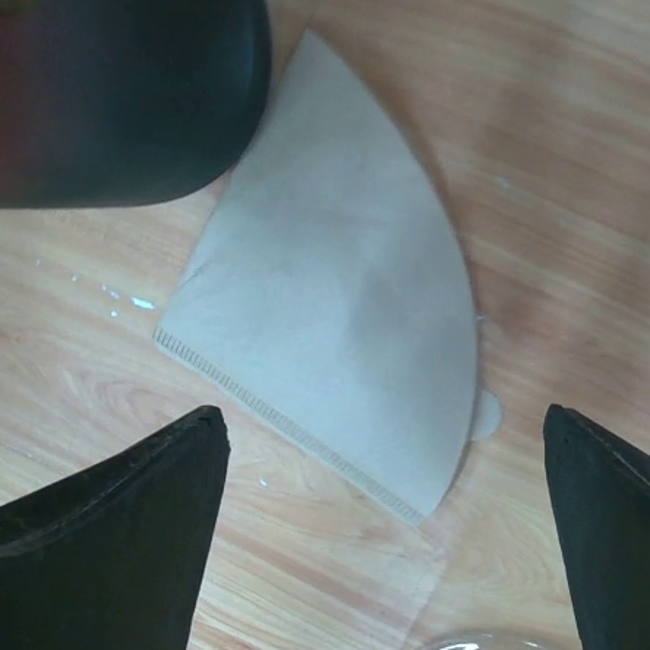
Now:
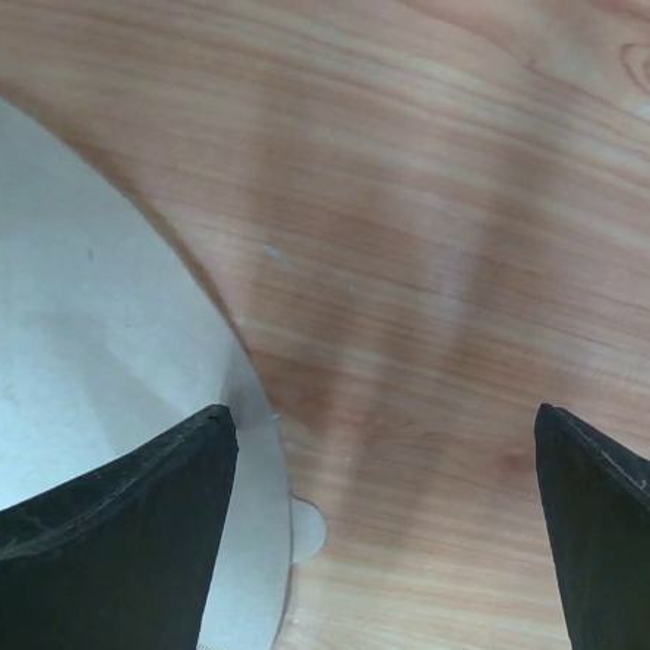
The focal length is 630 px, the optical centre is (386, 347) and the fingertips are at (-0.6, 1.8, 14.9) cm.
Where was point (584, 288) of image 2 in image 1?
out of view
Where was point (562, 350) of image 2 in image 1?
out of view
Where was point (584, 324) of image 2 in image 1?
out of view
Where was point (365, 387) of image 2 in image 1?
[557, 306]
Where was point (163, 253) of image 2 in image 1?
[416, 174]
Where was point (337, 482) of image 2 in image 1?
[517, 381]
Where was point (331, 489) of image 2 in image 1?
[511, 386]
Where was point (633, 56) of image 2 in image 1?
out of view
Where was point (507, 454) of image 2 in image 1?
out of view
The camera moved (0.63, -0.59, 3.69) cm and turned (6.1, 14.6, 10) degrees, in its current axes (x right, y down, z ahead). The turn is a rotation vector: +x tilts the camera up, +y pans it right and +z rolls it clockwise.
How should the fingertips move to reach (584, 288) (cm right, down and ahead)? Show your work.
Match in image 1: out of view, so can't triangulate
Depth by eye ≈ 14.9 cm
Right of the camera = (x - centre x) × depth / focal length = (584 - 386) × 14.9 / 630 = 4.7 cm
Down from the camera = (y - centre y) × depth / focal length = (288 - 347) × 14.9 / 630 = -1.4 cm
Offset = (right, down, depth) - fingertips = (4.7, -1.4, 14.9) - (-0.6, 1.8, 14.9) = (5.3, -3.2, 0.0) cm
Would the fingertips close on that exact spot? no
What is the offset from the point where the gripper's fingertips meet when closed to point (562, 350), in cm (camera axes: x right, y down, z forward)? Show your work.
Match in image 1: out of view, so can't triangulate
Depth by eye ≈ 15.3 cm
Right of the camera = (x - centre x) × depth / focal length = (562 - 386) × 15.3 / 630 = 4.3 cm
Down from the camera = (y - centre y) × depth / focal length = (350 - 347) × 15.3 / 630 = 0.1 cm
Offset = (right, down, depth) - fingertips = (4.3, 0.1, 15.3) - (-0.6, 1.8, 14.9) = (4.9, -1.7, 0.4) cm
Would the fingertips close on that exact spot? no
